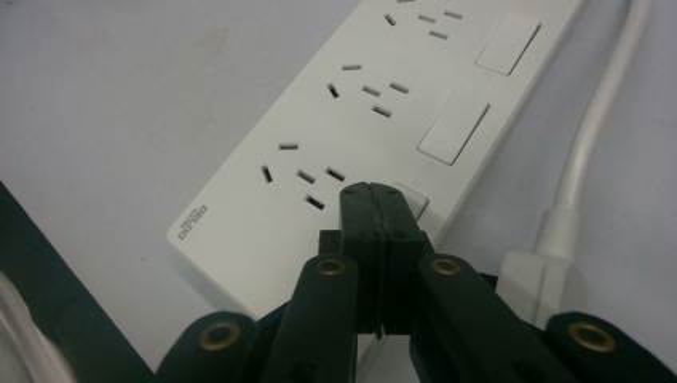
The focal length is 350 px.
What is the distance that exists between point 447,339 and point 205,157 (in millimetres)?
150

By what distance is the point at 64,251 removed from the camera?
0.167 m

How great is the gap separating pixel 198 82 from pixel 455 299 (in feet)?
0.614

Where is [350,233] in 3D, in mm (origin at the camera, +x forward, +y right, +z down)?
(78, 3, 10)

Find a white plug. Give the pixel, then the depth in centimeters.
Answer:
[538, 275], 9.1 centimeters

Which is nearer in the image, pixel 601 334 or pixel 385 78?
pixel 601 334

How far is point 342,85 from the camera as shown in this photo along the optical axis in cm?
14.4

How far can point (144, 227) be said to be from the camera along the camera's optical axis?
0.164 meters

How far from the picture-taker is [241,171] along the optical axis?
13.6 cm

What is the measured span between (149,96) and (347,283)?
189 millimetres

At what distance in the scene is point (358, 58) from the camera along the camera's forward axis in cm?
14.9

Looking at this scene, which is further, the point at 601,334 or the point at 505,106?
the point at 505,106

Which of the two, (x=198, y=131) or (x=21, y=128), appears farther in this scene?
(x=21, y=128)

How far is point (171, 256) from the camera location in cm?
15.5

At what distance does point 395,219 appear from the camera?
82 millimetres

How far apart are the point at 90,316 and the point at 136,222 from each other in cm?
4.4

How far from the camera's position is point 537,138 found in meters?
0.144

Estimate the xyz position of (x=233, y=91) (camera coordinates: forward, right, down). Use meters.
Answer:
(0.188, -0.056, -0.054)
